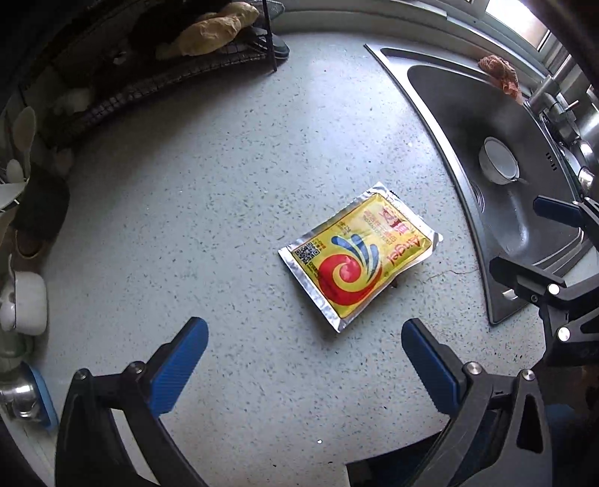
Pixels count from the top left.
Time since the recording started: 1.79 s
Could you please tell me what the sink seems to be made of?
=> Stainless steel
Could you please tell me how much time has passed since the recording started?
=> 1.79 s
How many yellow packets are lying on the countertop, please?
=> One
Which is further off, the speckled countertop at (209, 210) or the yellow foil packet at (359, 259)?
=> the speckled countertop
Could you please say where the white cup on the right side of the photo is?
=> The white cup is in the sink.
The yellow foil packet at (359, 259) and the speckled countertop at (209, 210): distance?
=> around 123mm
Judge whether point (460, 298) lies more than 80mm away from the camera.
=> yep
